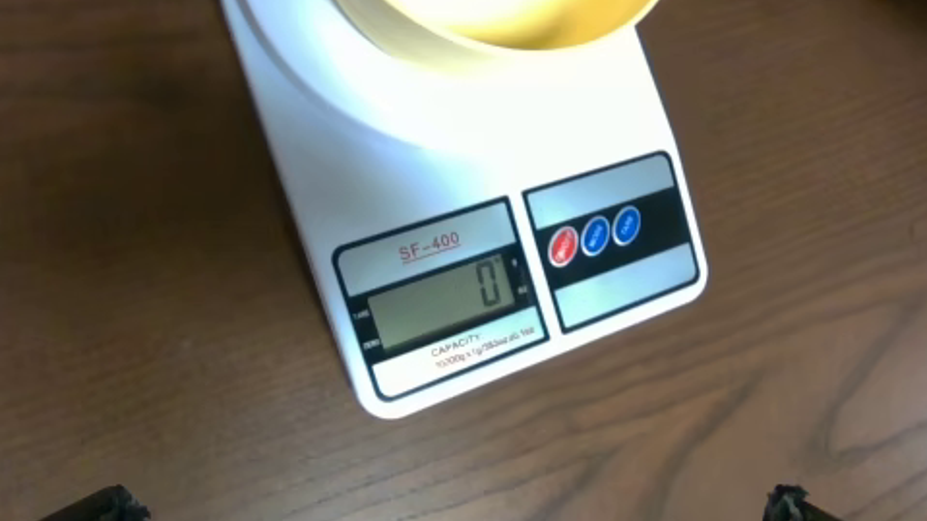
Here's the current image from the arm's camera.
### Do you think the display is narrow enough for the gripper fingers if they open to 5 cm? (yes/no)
Yes.

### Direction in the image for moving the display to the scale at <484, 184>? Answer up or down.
up

